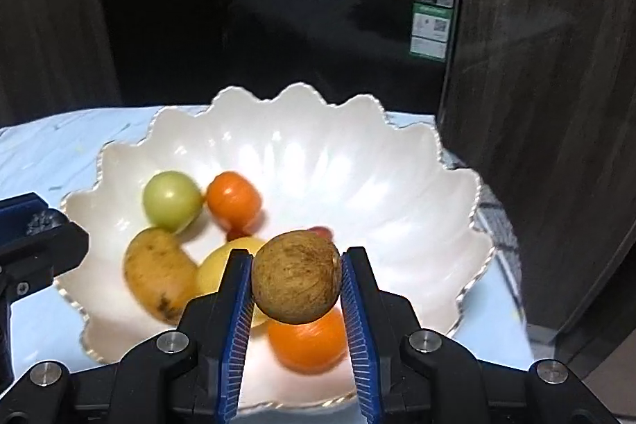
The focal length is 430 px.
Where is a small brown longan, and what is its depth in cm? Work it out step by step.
Location: (295, 270)
Endpoints: (296, 230), (296, 323)
Span in pixels = 323 - 230 = 93 px
Actual span: about 2.5 cm
Depth = focal length * actual span / span in pixels = 430 * 2.5 / 93 = 11.6 cm
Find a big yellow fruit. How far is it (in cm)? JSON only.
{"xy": [207, 266], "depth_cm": 23.8}
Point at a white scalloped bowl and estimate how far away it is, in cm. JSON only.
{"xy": [322, 163], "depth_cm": 36.5}
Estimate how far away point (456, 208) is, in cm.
27.3
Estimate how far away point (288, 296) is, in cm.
10.3
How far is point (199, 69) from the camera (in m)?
0.66
